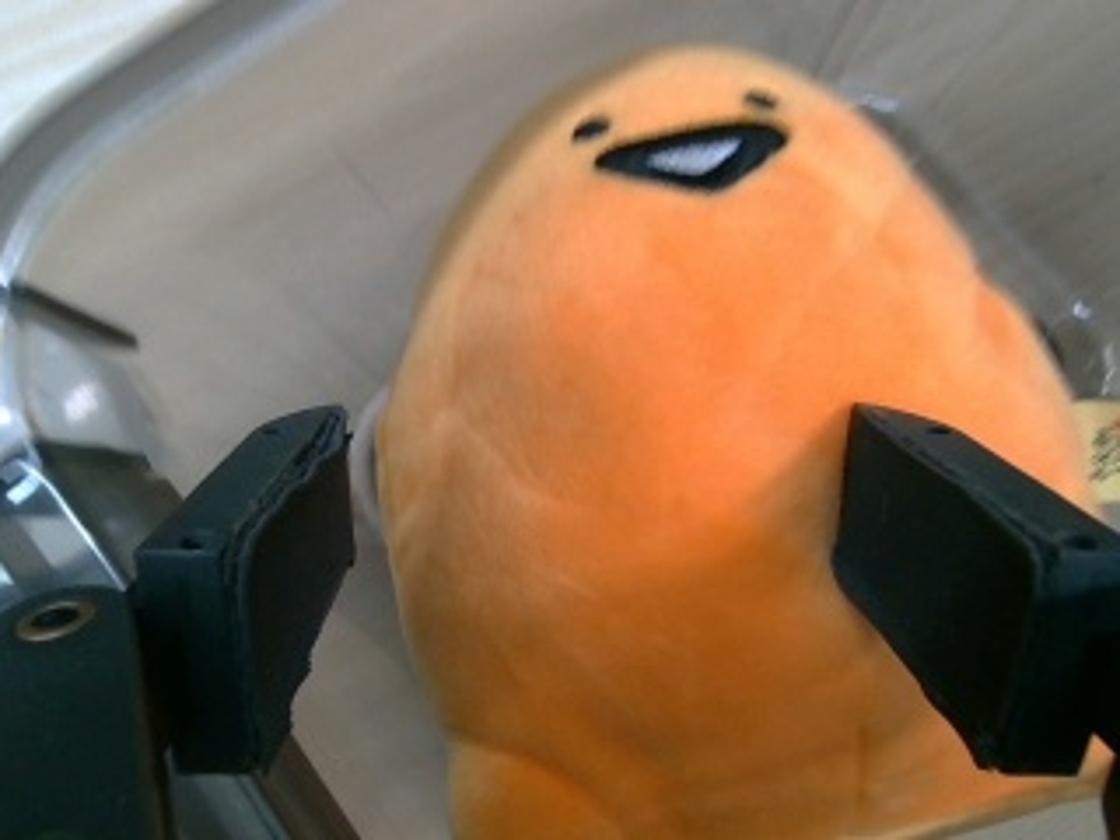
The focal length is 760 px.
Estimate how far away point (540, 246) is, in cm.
9.9
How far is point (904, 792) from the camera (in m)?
0.093
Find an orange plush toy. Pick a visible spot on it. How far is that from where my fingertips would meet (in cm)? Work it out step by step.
Where the fingertips would meet: pixel (596, 470), depth ≈ 11.4 cm
Orange plush toy: pixel (719, 474), depth ≈ 9.1 cm
Forward = object depth − fingertip depth = 9.1 − 11.4 = -2.3 cm
Right of the fingertips ≈ 1.3 cm
Down from the fingertips ≈ -0.1 cm
Distance = √(forward² + right² + down²) = √((-2.3)² + 1.3² + (-0.1)²) = 2.6 cm
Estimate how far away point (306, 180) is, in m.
0.227
